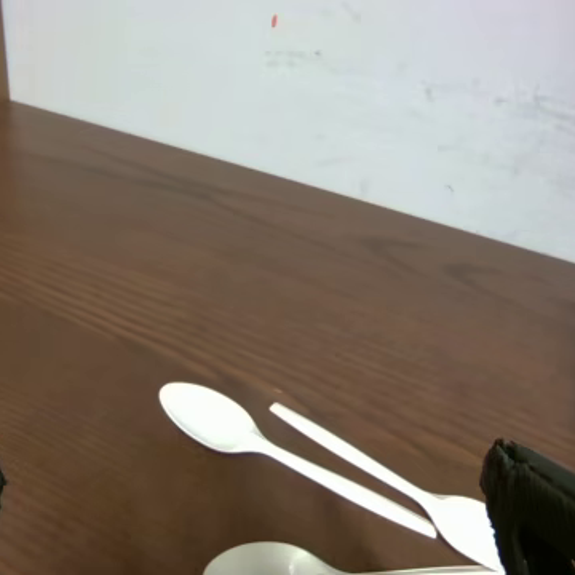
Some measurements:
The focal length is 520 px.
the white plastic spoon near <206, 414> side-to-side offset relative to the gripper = left: 1.7 cm
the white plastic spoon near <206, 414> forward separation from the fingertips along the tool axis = 16.8 cm
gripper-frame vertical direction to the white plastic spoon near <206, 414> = down
